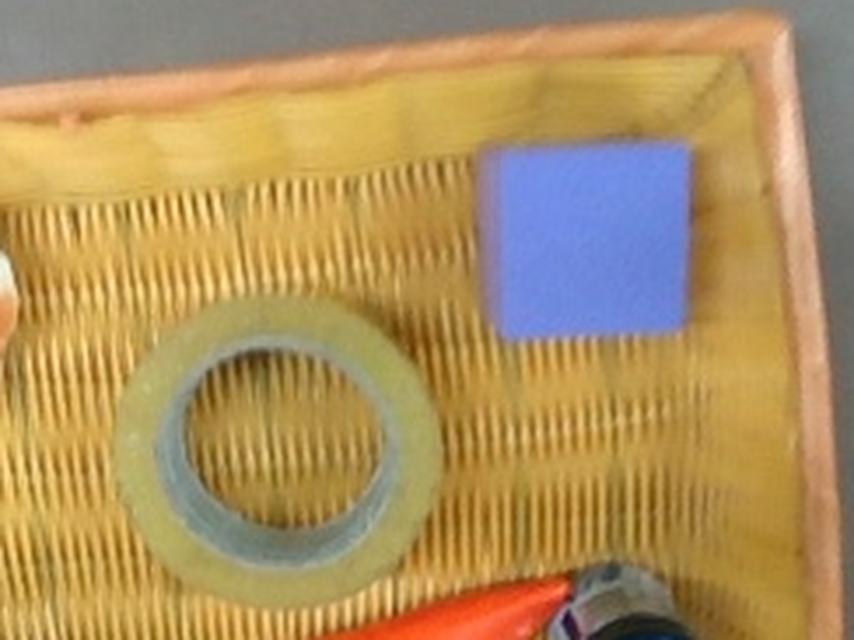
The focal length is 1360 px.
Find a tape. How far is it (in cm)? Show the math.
Location: (236, 557)
Edges: (117, 452), (442, 452)
Size in pixels = 442 - 117 = 325 px
Physical size ≈ 11.2 cm
Depth = focal length * physical size / size in pixels = 1360 * 11.2 / 325 = 46.9 cm
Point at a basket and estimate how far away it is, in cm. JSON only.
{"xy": [141, 194], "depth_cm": 49.4}
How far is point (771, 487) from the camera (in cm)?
46.7
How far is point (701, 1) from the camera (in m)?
0.485
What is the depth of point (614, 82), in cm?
44.5
